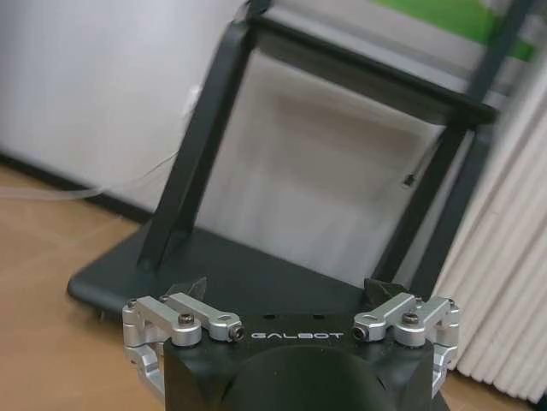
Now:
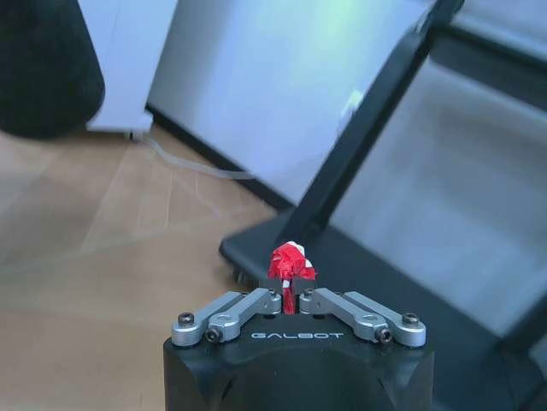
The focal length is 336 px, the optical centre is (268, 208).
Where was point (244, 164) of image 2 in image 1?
[91, 180]
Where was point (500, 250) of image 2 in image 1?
[348, 216]
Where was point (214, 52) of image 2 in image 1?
[15, 51]
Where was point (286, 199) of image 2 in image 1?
[145, 210]
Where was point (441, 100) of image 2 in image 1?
[275, 89]
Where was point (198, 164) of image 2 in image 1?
[27, 190]
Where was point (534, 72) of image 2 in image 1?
[341, 61]
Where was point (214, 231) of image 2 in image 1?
[61, 267]
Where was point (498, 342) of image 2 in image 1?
[362, 293]
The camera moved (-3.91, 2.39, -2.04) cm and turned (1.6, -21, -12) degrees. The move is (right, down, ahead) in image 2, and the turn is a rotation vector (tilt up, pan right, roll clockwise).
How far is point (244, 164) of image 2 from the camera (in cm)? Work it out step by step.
Match in image 1: (91, 180)
Lens distortion: small
Without the rotation = (91, 180) rotated by (-1.6, 21, 12) degrees = (235, 172)
Parallax in x = 235 - 244 = -9 px, too small to triangulate
Depth: about 114.6 cm
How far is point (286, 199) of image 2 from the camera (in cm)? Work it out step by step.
Match in image 1: (145, 210)
Lens distortion: small
Without the rotation = (145, 210) rotated by (-1.6, 21, 12) degrees = (274, 207)
Parallax in x = 274 - 286 = -12 px
Pixels from centre = 274 - 268 = 6 px
Depth = (focal length * move right - pixels from centre * move ahead) / parallax = (336 * (-3.91) - 6 * (-2.04)) / (-12) = (-1313.76 - (-12.24)) / (-12) = -1301.52 / (-12) = 108.5 cm
